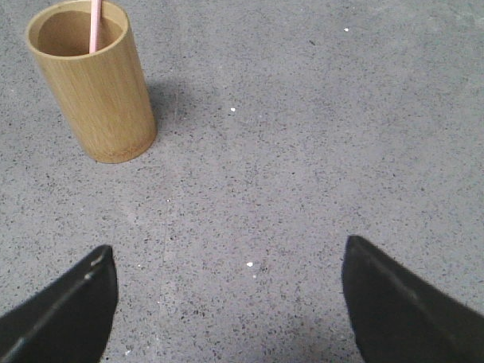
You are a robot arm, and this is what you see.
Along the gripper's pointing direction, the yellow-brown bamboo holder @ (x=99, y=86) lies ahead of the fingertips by 21.3 centimetres.
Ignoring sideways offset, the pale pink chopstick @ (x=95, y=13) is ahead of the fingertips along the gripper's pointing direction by 25.1 centimetres.
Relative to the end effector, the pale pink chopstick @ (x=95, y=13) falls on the left.
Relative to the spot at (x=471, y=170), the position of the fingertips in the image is lower.
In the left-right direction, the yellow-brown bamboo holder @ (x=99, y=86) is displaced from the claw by 10.5 centimetres to the left.
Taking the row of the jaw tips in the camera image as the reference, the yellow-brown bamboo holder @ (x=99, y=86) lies above it.
